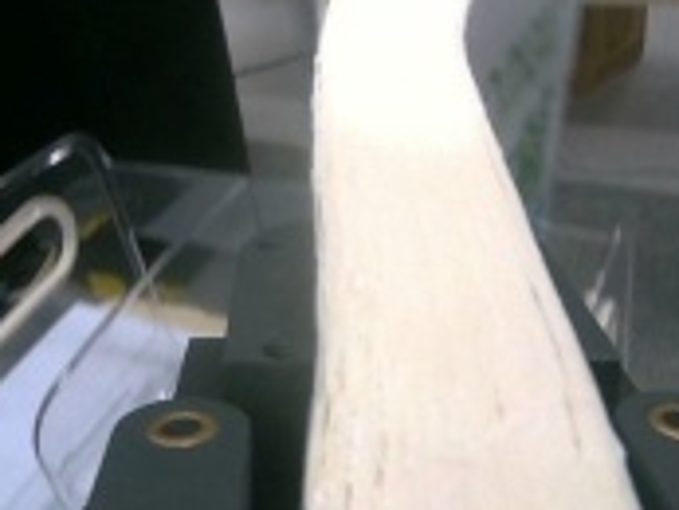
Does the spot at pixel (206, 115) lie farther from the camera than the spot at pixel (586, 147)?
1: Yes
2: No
2
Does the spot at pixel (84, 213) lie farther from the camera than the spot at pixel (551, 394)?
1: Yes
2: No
1
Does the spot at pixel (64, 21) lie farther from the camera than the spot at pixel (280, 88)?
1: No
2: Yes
1
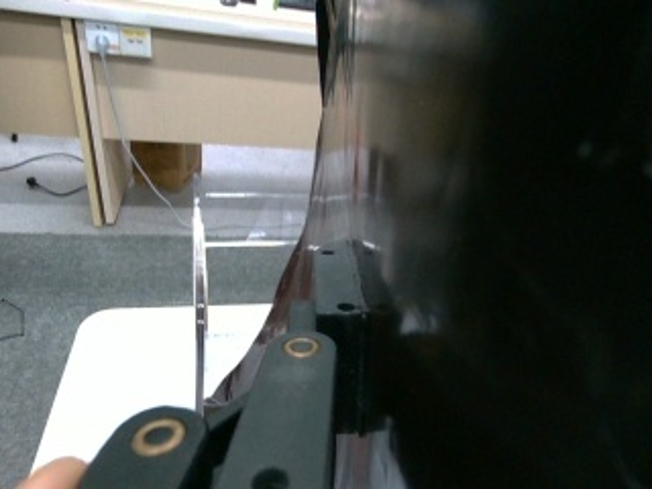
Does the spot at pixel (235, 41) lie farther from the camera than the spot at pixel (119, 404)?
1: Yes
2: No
1
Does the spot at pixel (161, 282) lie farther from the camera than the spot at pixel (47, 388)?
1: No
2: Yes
2
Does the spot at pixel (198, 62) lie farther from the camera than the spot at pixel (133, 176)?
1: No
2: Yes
1
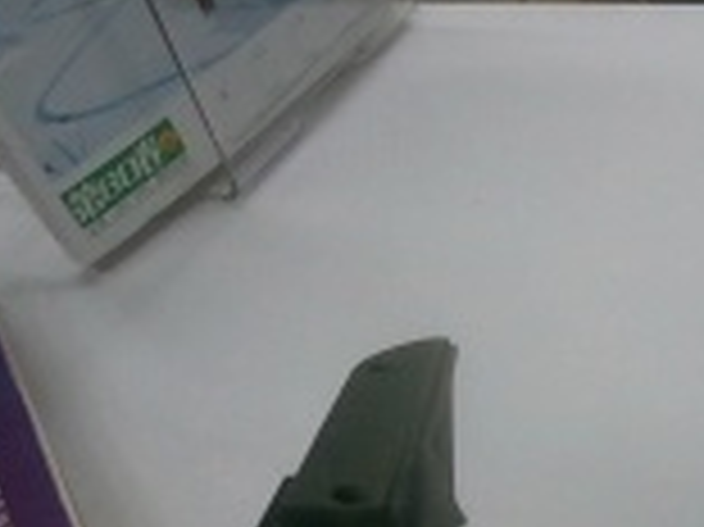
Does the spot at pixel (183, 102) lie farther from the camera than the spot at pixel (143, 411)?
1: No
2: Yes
2
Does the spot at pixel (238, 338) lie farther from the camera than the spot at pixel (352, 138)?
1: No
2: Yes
1
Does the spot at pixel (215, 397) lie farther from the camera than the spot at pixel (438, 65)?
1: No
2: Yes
1
